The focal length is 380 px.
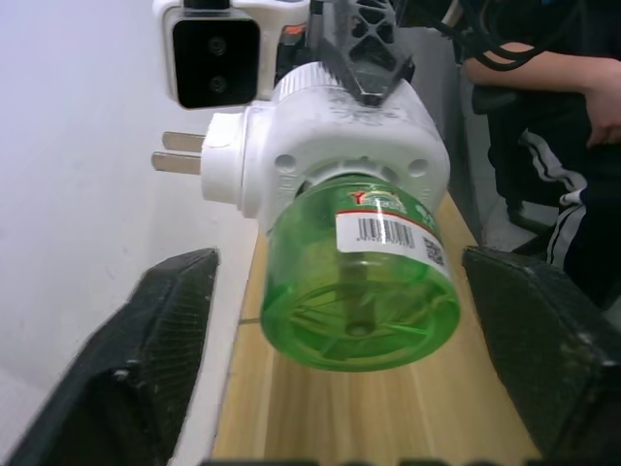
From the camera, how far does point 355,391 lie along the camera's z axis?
0.352m

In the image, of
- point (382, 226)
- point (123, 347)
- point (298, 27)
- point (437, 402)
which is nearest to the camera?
point (123, 347)

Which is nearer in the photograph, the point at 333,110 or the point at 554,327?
the point at 554,327

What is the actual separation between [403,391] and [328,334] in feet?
0.916

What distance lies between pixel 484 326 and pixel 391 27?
0.095m

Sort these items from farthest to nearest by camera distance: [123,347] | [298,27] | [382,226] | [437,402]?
[437,402] → [298,27] → [382,226] → [123,347]

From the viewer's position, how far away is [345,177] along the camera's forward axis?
105 mm

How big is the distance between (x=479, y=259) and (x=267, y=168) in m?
0.062

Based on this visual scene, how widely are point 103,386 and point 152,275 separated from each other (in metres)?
0.026

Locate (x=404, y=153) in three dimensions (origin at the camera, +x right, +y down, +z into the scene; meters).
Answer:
(0.027, -0.022, 0.111)

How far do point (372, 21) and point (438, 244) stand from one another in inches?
3.05

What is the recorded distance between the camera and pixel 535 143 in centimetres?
90.2

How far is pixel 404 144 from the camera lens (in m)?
0.109

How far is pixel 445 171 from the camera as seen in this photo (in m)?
0.118

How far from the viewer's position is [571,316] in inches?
2.54

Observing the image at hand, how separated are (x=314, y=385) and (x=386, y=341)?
0.959ft

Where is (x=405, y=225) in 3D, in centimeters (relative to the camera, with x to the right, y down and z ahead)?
(2.2, -0.1, 9.1)

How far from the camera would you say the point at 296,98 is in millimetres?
116

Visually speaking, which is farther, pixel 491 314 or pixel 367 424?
pixel 367 424

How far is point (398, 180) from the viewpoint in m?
0.118

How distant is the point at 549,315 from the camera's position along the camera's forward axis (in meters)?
0.067

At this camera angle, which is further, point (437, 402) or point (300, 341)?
point (437, 402)

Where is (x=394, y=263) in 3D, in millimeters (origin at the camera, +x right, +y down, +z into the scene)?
(18, 7, 84)
